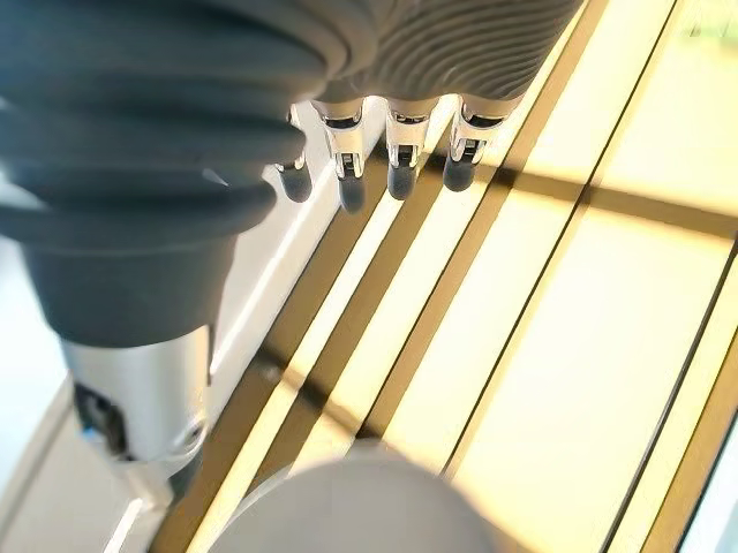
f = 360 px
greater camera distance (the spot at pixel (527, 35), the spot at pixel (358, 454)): the spot at pixel (358, 454)
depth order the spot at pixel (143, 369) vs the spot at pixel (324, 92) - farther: the spot at pixel (324, 92)
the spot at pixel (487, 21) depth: 7.0 centimeters
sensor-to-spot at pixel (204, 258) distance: 6.1 centimeters
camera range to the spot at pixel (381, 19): 6.5 centimeters
